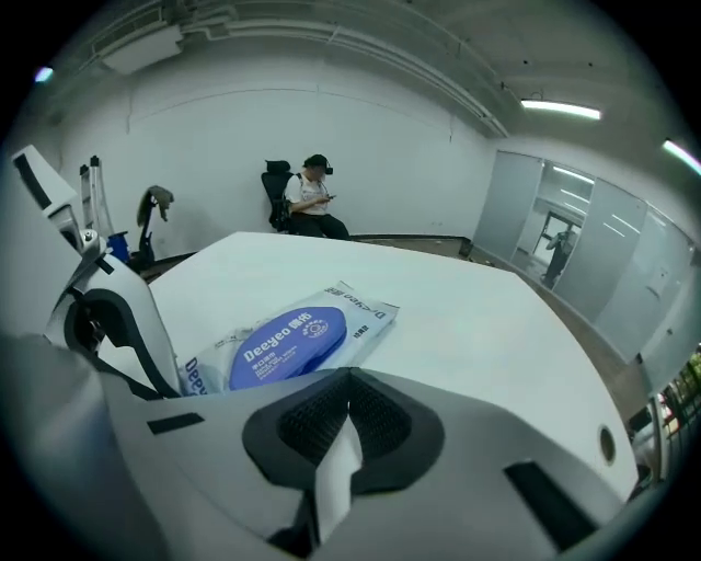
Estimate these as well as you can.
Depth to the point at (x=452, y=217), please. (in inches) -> ~124.2 in.
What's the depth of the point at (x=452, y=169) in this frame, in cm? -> ~250.9 cm.
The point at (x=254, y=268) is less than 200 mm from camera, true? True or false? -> False.
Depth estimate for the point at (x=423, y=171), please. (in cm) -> ~239.6 cm.
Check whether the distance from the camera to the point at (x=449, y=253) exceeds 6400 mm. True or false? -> False.
